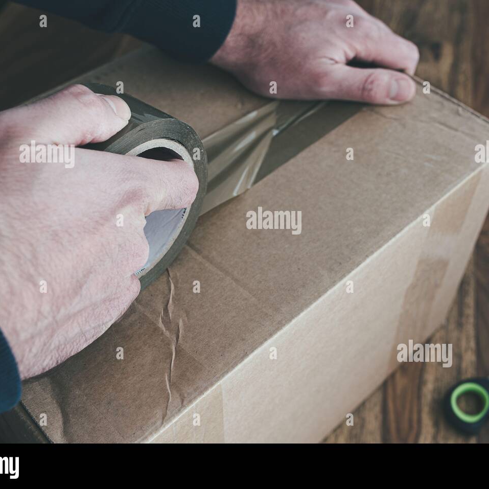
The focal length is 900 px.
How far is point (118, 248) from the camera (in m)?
0.52
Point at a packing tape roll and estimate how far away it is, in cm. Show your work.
Pixel: (162, 147)
Endpoints: (144, 103), (174, 258)
Size in pixels = √((174 − 144)² + (258 − 103)²) = 158 px
Real size ≈ 9.9 cm
Distance = focal length × real size / size in pixels = 900 × 9.9 / 158 = 56.4 cm
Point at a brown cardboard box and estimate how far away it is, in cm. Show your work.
Pixel: (283, 280)
Endpoints: (48, 439), (486, 120)
Size in pixels = √((486 − 48)² + (439 − 120)²) = 542 px
Real size ≈ 36.2 cm
Distance = focal length × real size / size in pixels = 900 × 36.2 / 542 = 60.1 cm
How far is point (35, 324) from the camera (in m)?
0.49
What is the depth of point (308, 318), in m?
0.56
